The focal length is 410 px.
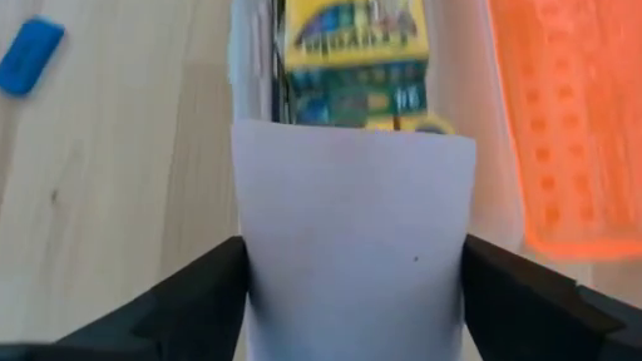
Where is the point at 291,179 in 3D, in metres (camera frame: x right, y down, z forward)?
(-0.006, 0.000, 0.086)

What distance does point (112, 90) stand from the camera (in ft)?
0.78

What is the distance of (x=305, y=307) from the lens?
0.09m

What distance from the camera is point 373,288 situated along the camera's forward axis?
0.09m

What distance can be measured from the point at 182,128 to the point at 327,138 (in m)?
0.17

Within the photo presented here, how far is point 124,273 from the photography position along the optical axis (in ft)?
0.71

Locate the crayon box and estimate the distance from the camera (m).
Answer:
[351, 26], 0.202 m

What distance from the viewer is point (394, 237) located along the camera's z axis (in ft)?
0.28

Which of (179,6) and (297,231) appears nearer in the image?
(297,231)

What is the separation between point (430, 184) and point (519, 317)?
0.03 m

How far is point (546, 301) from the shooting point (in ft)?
0.23

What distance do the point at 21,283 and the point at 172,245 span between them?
0.277 feet

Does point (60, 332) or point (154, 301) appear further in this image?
point (60, 332)

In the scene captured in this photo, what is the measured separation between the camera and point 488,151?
21.7cm

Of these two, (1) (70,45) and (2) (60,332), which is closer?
(2) (60,332)

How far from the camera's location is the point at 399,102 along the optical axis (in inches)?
8.54

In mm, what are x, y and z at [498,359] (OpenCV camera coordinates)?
(37, 37, 85)
